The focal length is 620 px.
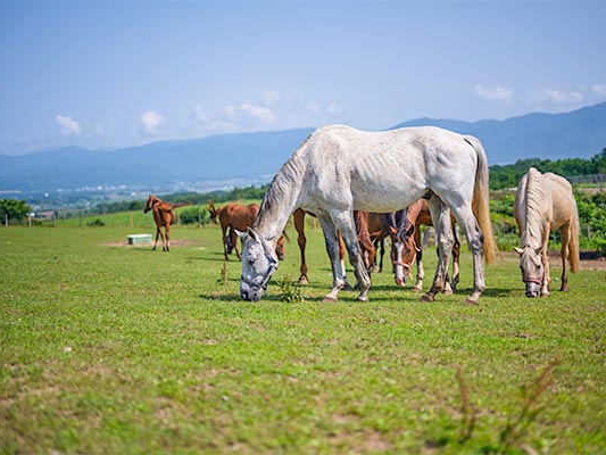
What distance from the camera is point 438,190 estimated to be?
10504 millimetres

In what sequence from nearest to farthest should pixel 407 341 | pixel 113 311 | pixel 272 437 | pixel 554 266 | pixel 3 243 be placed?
pixel 272 437 < pixel 407 341 < pixel 113 311 < pixel 554 266 < pixel 3 243

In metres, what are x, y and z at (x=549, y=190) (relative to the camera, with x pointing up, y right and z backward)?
(0.77, 5.14, -12.81)

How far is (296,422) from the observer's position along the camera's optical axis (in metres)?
4.76

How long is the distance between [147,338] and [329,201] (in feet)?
13.7

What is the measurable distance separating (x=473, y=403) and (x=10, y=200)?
5982cm

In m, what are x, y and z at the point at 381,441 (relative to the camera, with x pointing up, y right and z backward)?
(-1.55, 0.57, -4.46)

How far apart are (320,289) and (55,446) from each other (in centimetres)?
866

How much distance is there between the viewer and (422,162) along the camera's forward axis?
34.3 ft

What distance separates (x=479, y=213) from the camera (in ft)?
37.6

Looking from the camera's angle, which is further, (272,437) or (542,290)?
(542,290)

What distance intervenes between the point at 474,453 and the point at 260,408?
5.65 ft

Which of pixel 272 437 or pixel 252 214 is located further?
pixel 252 214

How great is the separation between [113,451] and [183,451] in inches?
20.0

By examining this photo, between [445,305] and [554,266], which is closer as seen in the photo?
[445,305]

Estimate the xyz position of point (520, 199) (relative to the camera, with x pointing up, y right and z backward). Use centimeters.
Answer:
(58, 454, -1285)

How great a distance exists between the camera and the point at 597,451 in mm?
4377

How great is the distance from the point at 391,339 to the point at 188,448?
12.3 feet

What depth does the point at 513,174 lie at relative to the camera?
70403 millimetres

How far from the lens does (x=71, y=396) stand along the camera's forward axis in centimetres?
532

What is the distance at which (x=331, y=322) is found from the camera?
861cm

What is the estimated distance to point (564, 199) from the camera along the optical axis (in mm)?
13215

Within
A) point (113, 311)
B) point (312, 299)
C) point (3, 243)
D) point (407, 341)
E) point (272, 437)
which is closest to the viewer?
point (272, 437)
